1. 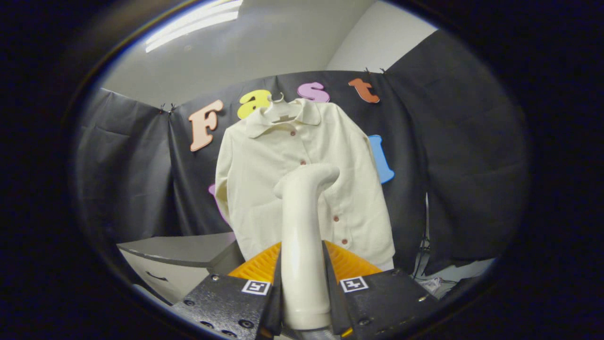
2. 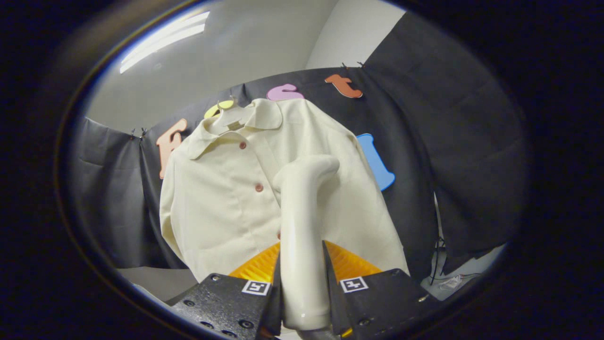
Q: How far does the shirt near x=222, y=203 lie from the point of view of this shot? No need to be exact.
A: 24 centimeters.
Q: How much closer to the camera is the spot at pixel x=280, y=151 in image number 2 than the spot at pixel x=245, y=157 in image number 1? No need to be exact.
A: 11 centimeters.
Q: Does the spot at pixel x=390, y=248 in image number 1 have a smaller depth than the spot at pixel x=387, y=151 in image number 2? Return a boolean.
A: True
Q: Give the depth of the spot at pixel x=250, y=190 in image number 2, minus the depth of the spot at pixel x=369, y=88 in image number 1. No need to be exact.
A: -64 centimeters.
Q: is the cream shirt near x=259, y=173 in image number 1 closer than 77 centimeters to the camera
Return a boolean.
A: True
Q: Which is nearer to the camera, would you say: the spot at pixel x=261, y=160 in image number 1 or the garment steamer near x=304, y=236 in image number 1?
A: The garment steamer near x=304, y=236 in image number 1.
